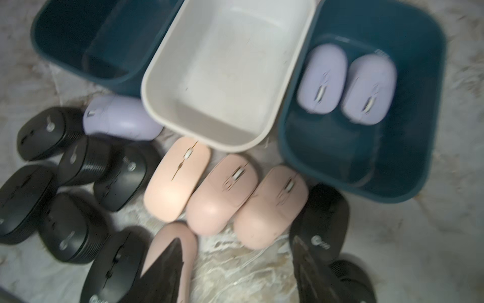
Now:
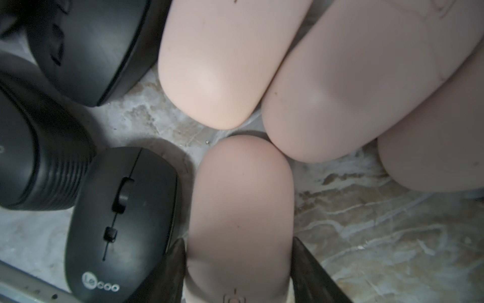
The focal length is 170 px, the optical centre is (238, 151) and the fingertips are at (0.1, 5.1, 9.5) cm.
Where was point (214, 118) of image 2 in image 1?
[164, 216]
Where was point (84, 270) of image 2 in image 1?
[92, 294]
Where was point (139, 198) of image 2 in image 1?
[125, 256]
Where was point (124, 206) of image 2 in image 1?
[118, 260]
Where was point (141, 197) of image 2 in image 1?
[126, 255]
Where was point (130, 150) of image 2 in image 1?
[125, 233]
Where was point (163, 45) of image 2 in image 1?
[148, 185]
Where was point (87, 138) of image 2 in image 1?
[106, 228]
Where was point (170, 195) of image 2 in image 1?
[140, 254]
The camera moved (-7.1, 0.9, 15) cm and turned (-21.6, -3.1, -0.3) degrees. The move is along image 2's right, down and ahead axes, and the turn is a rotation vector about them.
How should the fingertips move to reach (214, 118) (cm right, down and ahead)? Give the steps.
In image 1: (164, 216)
Lens distortion: small
Without the rotation = (164, 216) rotated by (21.6, 3.1, 0.3) degrees = (179, 148)
Shift in x = 179 - 214 = -35 px
Pixels from centre = 179 - 238 = -59 px
Depth = (focal length * move right - pixels from centre * move ahead) / shift = (170 * (-7.1) - (-59) * 15) / (-35) = (-1207 - (-885)) / (-35) = -322 / (-35) = 9.2 cm
Right of the camera = (x - centre x) * depth / focal length = (214 - 238) * 9.2 / 170 = -1.3 cm
Down from the camera = (y - centre y) * depth / focal length = (118 - 151) * 9.2 / 170 = -1.8 cm
Offset = (right, down, depth) - fingertips = (-1.3, -1.8, 9.2) - (0.1, 5.1, 9.5) = (-1.4, -6.9, -0.3) cm
Between the fingers? no
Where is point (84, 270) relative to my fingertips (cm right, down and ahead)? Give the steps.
In image 1: (92, 294)
Lens distortion: small, but non-square pixels can throw off triangulation
Depth: about 9.0 cm
Right of the camera: about -8.2 cm
Down from the camera: about 5.9 cm
Offset = (right, down, depth) - fingertips = (-8.2, 5.9, 9.0) - (0.1, 5.1, 9.5) = (-8.3, 0.8, -0.5) cm
Between the fingers? no
